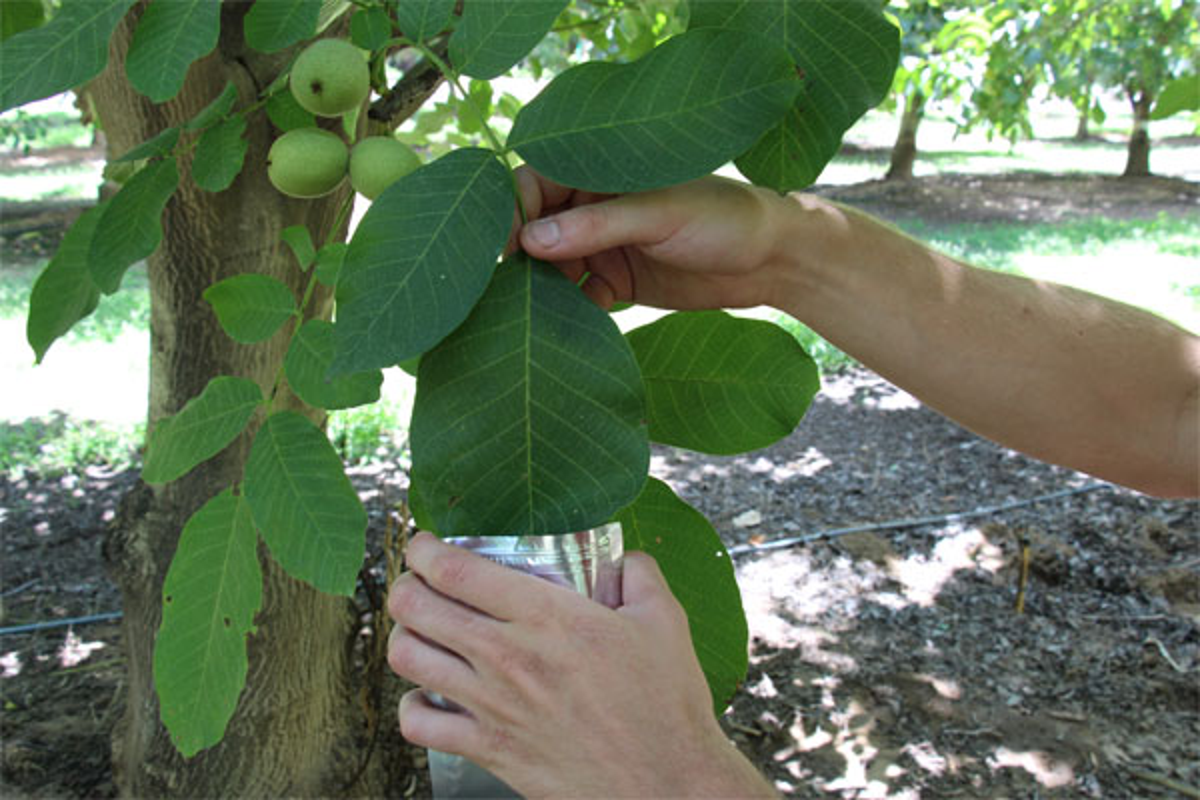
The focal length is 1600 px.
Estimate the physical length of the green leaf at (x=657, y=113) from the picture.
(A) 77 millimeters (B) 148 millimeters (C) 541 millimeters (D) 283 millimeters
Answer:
B
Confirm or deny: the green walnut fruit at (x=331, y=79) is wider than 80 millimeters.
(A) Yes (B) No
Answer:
B
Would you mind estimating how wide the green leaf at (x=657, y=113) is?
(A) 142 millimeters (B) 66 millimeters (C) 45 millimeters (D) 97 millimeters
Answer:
B
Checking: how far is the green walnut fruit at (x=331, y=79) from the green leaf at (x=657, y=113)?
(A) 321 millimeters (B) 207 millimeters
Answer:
B
